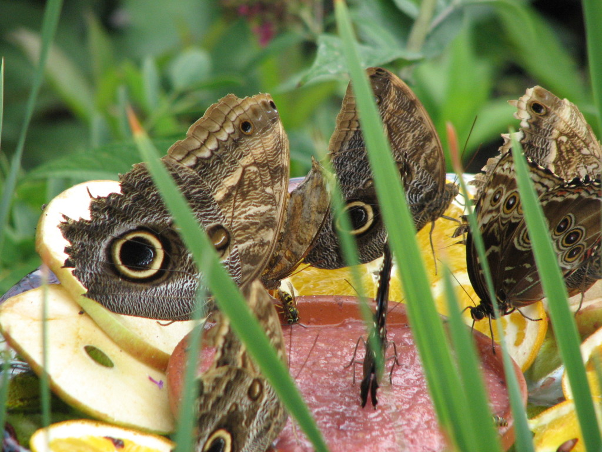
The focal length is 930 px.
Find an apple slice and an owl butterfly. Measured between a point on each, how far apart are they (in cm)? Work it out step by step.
Apple slice: at (113, 323), depth ~ 28.9 cm
Owl butterfly: at (220, 204), depth ~ 29.8 cm
Offset across the image ~ 5.0 cm
Depth offset = 29.8 - 28.9 = 0.9 cm
Distance = sqrt(offset across the image**2 + depth offset**2) = sqrt(5.0**2 + 0.9**2) = 5.1 cm
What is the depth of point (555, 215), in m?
0.29
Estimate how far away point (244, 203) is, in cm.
30.1
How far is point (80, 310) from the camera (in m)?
0.29
